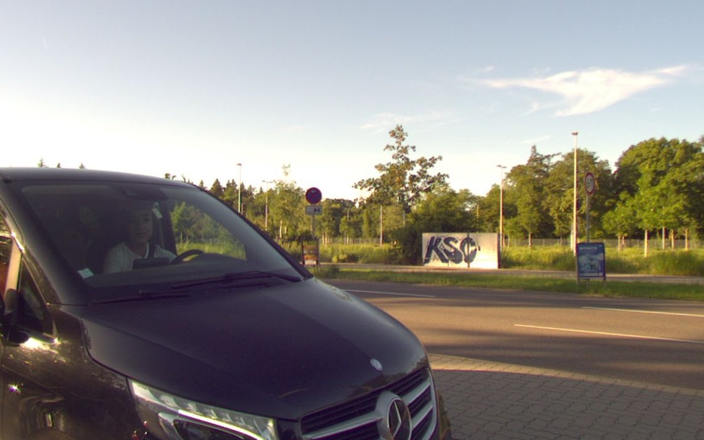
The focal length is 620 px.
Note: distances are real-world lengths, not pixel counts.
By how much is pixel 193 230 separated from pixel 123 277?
81cm

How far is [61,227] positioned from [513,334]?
6496 mm

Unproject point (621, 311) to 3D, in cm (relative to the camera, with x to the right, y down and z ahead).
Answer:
(479, 161, 1208)

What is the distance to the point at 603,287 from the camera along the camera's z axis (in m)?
16.6

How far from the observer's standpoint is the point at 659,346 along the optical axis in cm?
826

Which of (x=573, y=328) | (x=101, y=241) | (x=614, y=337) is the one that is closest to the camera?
(x=101, y=241)

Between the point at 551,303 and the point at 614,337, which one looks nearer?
the point at 614,337

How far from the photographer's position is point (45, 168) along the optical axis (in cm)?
364

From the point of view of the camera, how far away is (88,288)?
3.83 meters

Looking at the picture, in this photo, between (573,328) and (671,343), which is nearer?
(671,343)

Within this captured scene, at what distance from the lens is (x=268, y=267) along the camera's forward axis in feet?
12.0

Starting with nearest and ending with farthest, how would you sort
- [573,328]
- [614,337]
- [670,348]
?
1. [670,348]
2. [614,337]
3. [573,328]

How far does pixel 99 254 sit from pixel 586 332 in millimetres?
7431

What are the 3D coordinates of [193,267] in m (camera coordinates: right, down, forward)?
(-0.79, 0.23, 2.97)

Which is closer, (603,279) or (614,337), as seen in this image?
(614,337)

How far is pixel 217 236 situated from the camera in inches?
151

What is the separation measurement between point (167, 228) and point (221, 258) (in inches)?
17.9

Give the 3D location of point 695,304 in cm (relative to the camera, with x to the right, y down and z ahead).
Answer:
(701, 173, 1413)

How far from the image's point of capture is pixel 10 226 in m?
2.73

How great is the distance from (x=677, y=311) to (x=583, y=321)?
2920 mm

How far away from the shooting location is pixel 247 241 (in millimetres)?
3895

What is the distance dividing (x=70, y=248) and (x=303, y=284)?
5.61ft

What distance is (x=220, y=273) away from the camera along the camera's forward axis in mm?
3147
